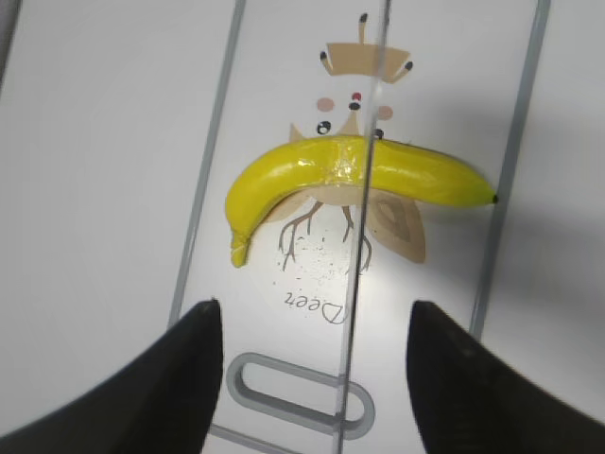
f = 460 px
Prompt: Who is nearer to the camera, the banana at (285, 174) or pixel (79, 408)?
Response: It's pixel (79, 408).

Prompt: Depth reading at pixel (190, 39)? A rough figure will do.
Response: It's roughly 37cm from the lens.

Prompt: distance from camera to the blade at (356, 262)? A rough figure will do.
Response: It's roughly 33cm from the lens.

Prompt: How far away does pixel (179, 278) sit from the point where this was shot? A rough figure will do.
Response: It's roughly 37cm from the lens.

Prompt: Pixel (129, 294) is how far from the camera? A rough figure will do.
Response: Maybe 39cm.

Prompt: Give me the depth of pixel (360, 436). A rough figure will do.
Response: Approximately 33cm.

